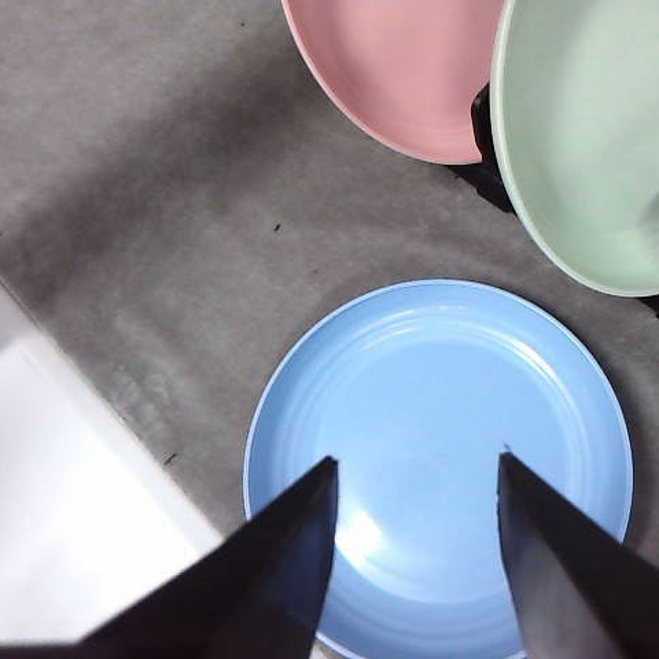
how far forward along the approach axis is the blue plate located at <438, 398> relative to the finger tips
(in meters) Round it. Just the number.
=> 0.21
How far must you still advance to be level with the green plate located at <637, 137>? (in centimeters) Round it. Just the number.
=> 23
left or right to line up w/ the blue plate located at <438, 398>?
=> right
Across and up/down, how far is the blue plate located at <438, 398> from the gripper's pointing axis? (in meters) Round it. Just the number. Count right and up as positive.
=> [+0.01, -0.09]
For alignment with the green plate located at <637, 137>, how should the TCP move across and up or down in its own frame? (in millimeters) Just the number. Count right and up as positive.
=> [+116, +47]
